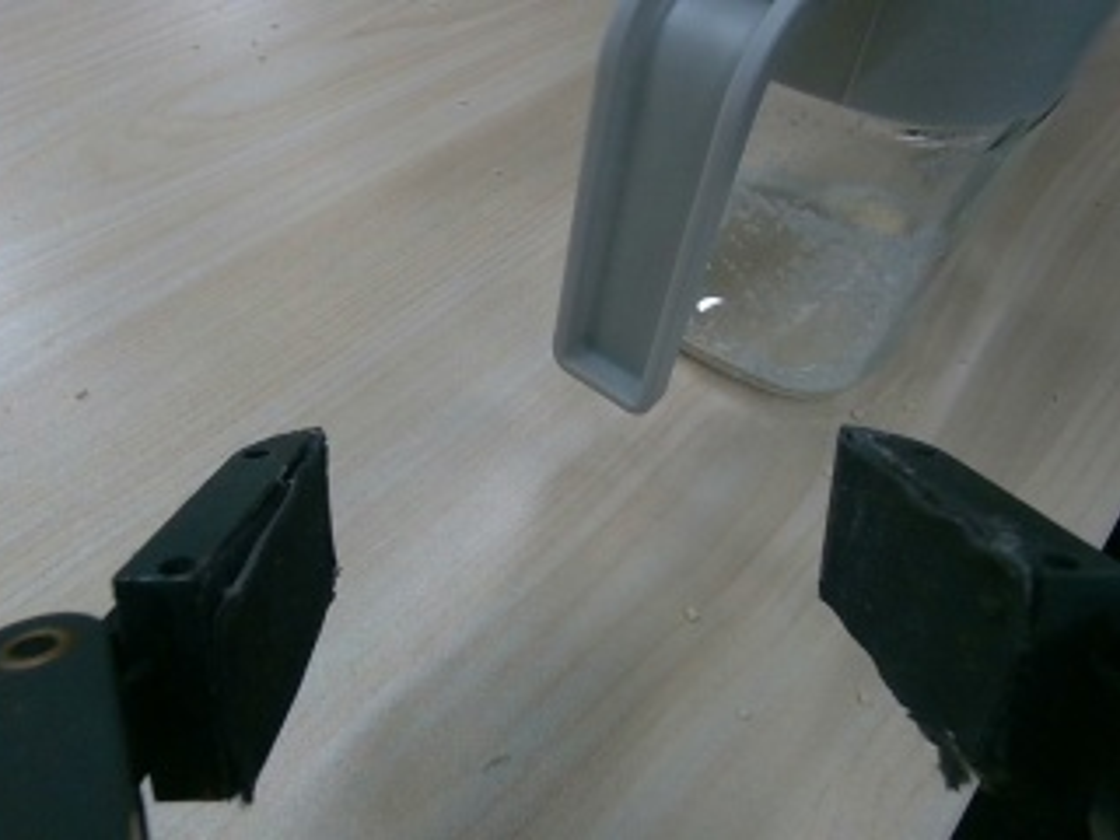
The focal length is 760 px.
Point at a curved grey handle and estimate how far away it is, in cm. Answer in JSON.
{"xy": [687, 47], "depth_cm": 10.0}
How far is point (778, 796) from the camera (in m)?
0.122
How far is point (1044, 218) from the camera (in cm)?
21.8
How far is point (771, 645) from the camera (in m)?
0.137
